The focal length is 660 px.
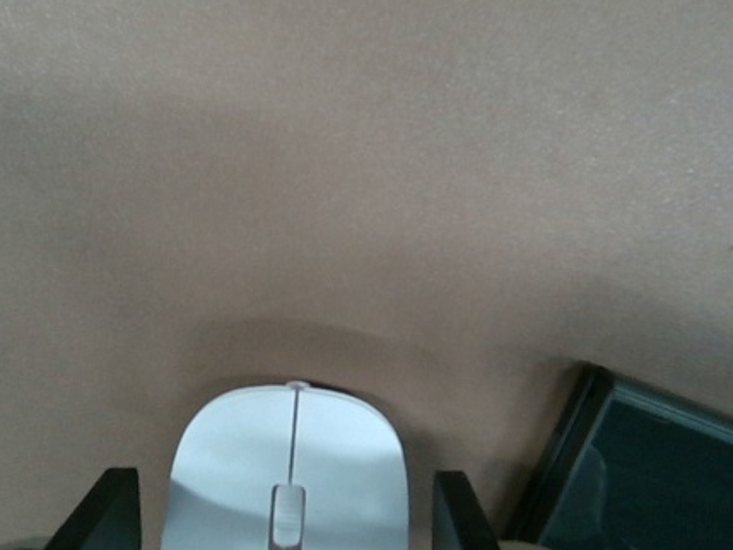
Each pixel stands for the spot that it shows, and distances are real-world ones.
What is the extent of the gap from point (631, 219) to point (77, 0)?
135mm

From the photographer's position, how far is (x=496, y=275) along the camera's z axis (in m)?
0.158

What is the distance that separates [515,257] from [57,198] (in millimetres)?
107

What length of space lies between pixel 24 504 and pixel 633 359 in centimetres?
15.5

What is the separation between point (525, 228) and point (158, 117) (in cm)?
8.8

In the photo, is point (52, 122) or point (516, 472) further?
point (516, 472)

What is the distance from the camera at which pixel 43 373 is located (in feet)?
0.512

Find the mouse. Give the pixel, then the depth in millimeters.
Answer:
[286,538], 143 millimeters

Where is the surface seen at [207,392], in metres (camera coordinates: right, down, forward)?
(-0.039, 0.028, 0.159)

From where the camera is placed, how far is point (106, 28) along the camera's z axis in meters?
0.143

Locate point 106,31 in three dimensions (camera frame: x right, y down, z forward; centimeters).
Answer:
(-5.8, -5.4, 14.3)

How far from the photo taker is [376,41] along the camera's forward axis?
14.7 centimetres

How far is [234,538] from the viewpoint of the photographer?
0.468 ft

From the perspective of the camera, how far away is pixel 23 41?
14.3 centimetres

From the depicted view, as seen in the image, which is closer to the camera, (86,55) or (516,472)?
(86,55)

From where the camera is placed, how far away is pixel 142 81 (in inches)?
5.73

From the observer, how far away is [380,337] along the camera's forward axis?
159 mm
